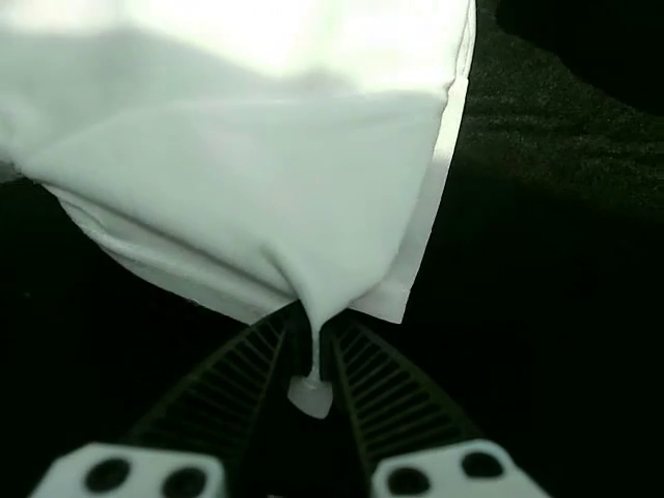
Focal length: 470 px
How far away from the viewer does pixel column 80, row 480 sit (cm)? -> 6.9 centimetres
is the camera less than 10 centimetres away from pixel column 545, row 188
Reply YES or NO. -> NO
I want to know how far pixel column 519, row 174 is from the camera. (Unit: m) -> 0.197 metres
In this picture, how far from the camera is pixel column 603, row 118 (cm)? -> 19.1 centimetres
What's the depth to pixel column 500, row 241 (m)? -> 0.204 metres
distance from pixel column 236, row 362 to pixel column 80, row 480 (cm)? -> 4.1 centimetres
